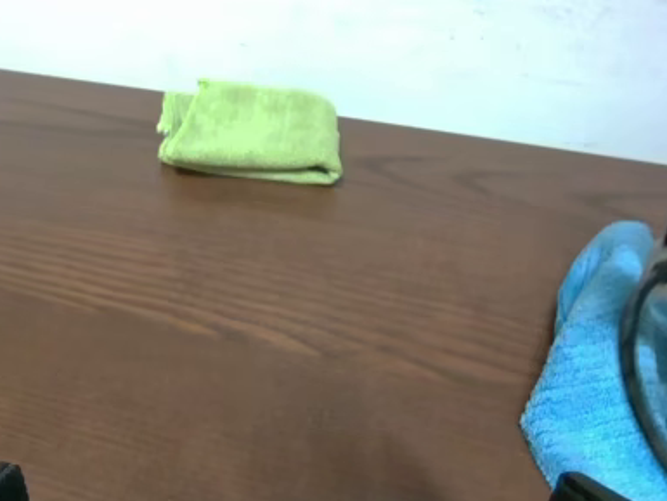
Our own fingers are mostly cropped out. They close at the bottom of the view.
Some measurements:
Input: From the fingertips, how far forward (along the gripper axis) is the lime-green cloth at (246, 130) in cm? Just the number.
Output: 41.5
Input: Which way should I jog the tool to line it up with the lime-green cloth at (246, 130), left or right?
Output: left
